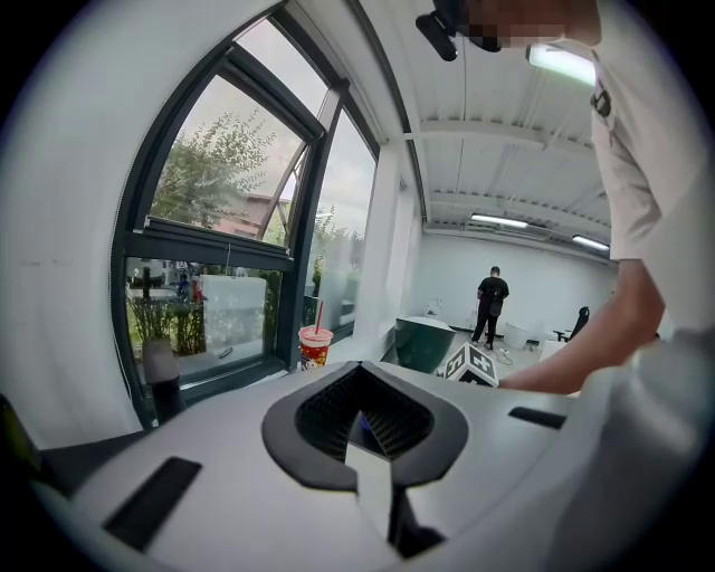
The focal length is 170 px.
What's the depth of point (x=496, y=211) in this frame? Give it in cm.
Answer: 288.0 cm
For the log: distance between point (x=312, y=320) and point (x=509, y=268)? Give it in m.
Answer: 4.600 m
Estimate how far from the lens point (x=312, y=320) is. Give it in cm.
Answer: 136.9 cm
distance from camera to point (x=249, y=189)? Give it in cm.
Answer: 64.2 cm
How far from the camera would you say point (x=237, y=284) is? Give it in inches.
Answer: 29.2 in
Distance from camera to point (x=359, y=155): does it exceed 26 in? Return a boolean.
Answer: true
